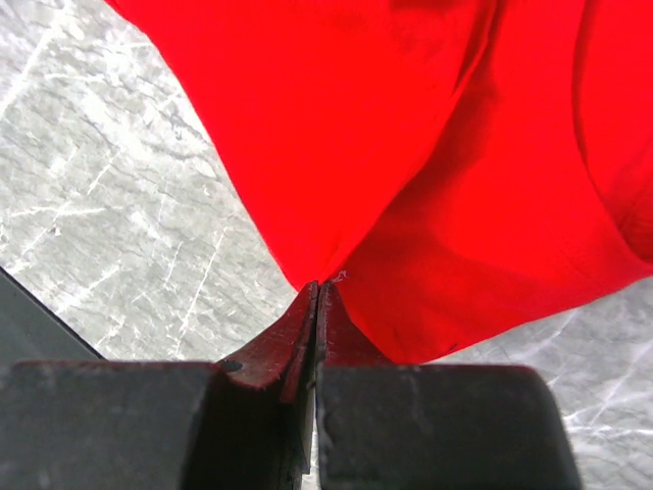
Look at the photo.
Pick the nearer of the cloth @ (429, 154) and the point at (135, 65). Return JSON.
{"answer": "cloth @ (429, 154)"}
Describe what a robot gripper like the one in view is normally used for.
It is normally used for grasping, holding and moving objects.
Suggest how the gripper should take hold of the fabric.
Pinch a fold or edge gently.
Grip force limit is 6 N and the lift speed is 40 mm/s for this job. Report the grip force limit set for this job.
6 N
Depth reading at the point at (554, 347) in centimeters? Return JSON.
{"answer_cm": 18.5}
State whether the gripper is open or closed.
The gripper is closed, with its fingertips together.
